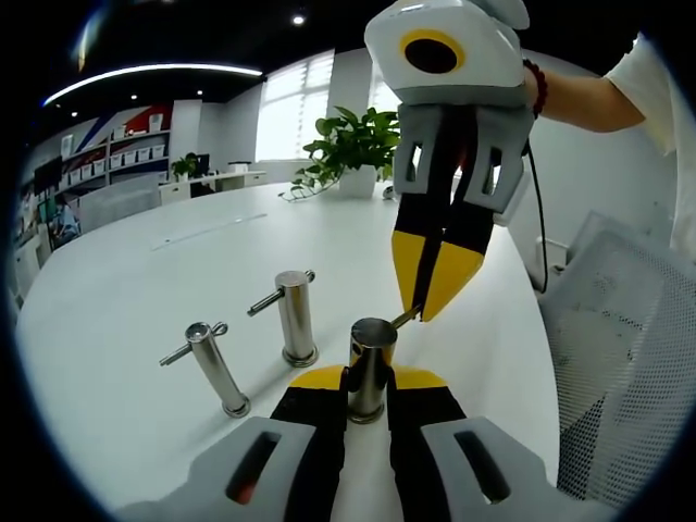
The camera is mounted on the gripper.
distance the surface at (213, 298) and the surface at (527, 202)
253.0 centimeters
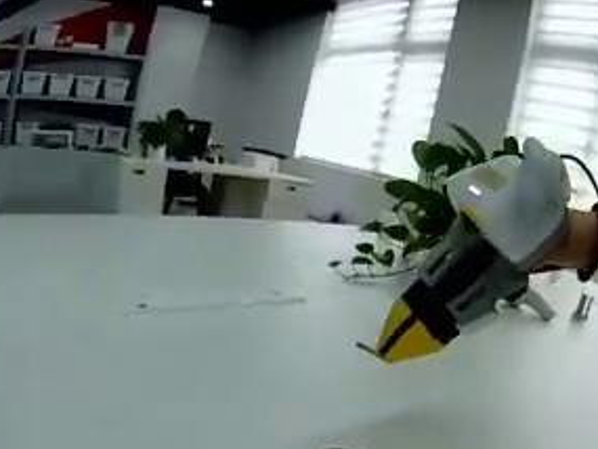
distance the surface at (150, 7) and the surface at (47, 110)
175.1 centimeters
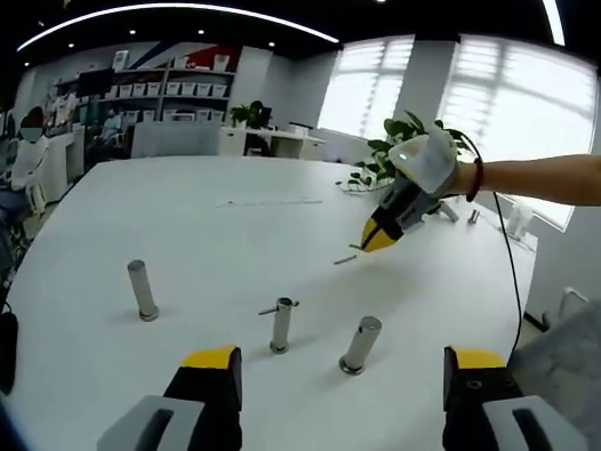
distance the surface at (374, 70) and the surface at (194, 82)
343.8 centimeters
